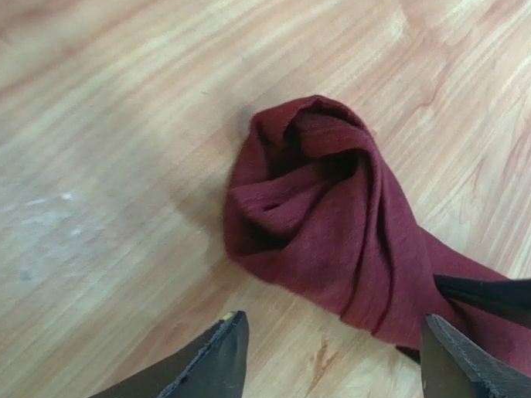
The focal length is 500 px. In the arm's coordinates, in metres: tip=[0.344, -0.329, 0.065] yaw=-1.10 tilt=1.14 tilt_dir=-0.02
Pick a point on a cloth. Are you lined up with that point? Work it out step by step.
Cloth: at (324, 234)
Where the gripper would land, going straight down: (229, 318)
Gap right in the picture ≈ 0.015 m
Gap up in the picture ≈ 0.030 m
Picture right, in the arm's axes = (cos(yaw), sin(yaw)) = (cos(-1.10), sin(-1.10)) = (0.454, -0.891)
Picture up, in the arm's axes = (-sin(yaw), cos(yaw)) = (0.891, 0.454)
Move = gap right × picture right + gap up × picture up = 0.015 × (0.454, -0.891) + 0.030 × (0.891, 0.454) = (0.034, 0.000) m
Target = tip + move = (0.344, -0.329) + (0.034, 0.000) = (0.378, -0.329) m
Length of the move = √(0.034² + 0.000²) = 0.034 m
Lined up (within 0.02 m)? 0.034 ≥ 0.02, so no
